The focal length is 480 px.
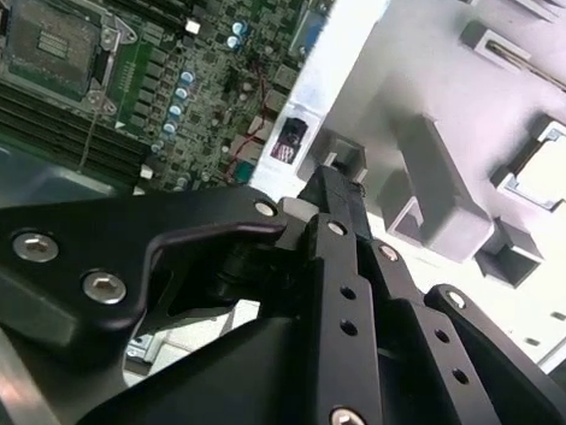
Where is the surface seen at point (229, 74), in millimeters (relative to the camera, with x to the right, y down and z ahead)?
(-37, -96, 334)

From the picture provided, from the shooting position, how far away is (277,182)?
0.675ft

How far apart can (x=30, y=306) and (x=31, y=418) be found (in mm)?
15

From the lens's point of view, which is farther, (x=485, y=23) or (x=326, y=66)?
(x=485, y=23)

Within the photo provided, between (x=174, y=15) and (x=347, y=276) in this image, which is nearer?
(x=347, y=276)

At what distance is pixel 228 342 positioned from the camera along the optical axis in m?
0.079

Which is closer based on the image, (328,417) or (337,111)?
(328,417)

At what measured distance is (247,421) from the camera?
6.5 centimetres

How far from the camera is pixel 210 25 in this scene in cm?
31.4

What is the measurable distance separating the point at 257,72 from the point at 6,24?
0.556 feet

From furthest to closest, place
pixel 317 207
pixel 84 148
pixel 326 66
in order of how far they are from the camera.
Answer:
pixel 84 148
pixel 326 66
pixel 317 207

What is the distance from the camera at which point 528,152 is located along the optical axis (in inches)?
13.95

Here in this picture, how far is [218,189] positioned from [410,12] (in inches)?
10.38

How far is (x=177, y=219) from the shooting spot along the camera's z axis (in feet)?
0.309

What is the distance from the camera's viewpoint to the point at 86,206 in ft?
0.282

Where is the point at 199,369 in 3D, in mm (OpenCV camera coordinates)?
(-12, 23, 71)

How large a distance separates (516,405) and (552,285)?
0.401 metres

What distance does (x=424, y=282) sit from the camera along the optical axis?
440mm

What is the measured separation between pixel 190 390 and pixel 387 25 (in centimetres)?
31.1

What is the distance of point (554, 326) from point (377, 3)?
0.422m

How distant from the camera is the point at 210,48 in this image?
326 millimetres

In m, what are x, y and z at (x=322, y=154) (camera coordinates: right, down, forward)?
(0.030, -0.044, 0.366)

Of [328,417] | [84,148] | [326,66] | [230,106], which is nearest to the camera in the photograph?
[328,417]
